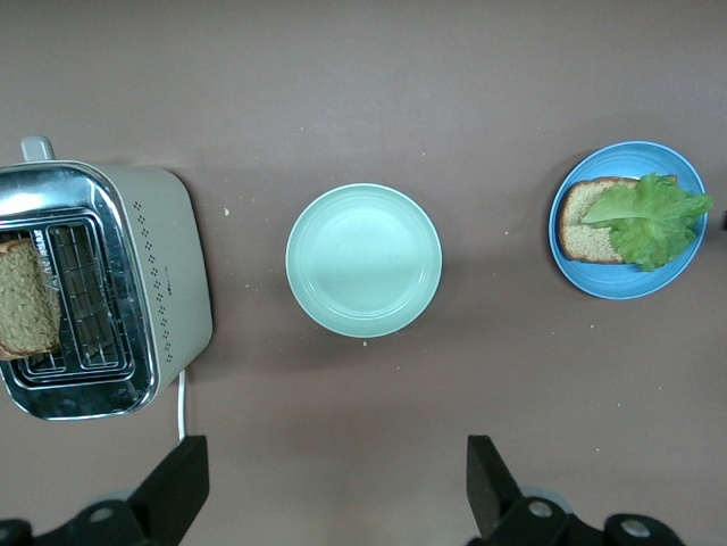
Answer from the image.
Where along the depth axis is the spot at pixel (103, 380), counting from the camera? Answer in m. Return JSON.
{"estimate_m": 0.427}

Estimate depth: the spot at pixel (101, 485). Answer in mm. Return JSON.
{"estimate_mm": 662}

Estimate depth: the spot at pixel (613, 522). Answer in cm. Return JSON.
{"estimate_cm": 9.8}

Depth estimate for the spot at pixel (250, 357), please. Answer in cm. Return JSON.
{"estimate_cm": 61.7}

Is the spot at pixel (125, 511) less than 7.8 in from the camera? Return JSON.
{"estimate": true}

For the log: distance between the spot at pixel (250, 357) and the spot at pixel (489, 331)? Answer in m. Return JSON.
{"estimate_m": 0.334}

